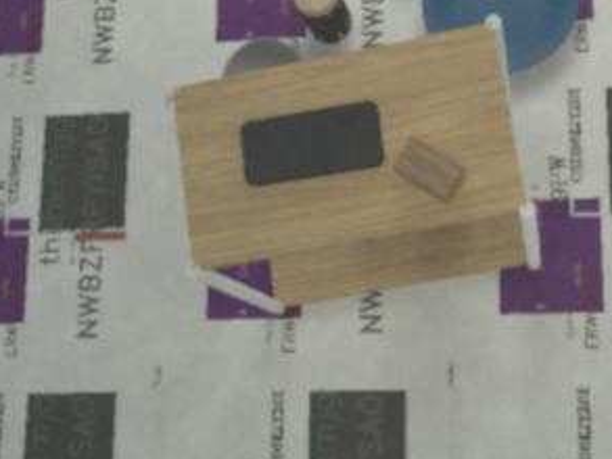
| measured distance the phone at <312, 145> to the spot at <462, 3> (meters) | 0.4 |
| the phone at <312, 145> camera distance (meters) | 1.0 |
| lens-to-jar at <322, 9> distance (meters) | 1.2 |
